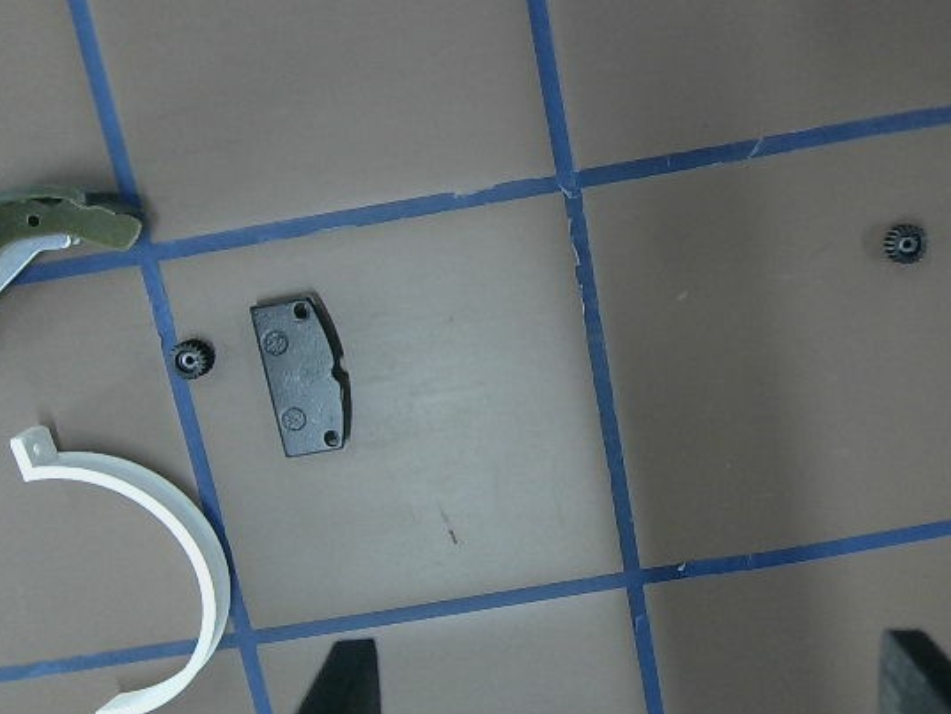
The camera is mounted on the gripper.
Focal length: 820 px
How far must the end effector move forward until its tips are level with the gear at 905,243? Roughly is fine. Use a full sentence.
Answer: Along the tool axis, the gear at 905,243 sits beyond the tool tip by 0.31 m.
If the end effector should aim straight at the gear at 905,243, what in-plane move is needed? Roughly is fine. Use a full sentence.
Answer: For a straight-on approach to the gear at 905,243, shift the end effector 0.18 m right and 0.09 m up.
